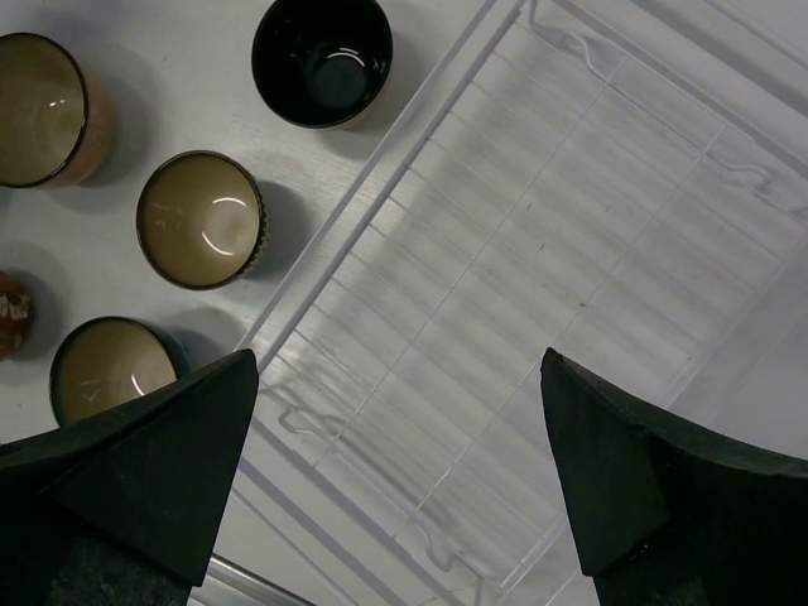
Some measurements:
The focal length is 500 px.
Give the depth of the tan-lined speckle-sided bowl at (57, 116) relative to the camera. Approximately 47 cm
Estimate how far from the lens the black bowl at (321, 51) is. Approximately 42 cm
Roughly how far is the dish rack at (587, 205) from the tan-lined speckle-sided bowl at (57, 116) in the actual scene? Approximately 50 cm
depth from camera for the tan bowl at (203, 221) Approximately 45 cm
